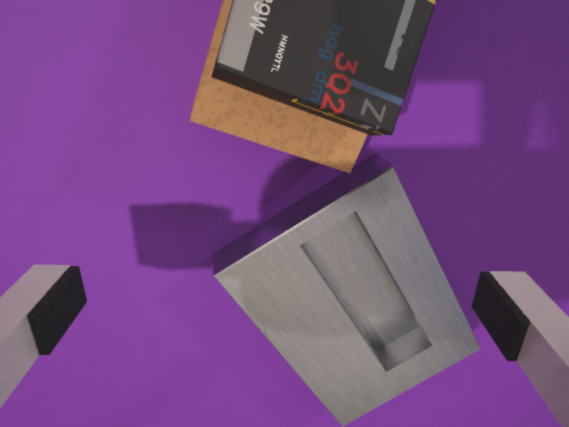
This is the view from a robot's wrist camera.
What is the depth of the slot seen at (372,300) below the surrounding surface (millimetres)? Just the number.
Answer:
11
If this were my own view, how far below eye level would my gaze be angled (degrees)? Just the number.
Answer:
63
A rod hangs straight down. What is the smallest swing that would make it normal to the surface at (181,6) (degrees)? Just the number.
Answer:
0
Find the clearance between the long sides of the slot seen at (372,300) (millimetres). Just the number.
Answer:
21
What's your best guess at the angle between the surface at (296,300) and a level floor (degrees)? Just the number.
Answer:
0
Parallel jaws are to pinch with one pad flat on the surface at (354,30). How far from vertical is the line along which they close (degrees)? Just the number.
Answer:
15
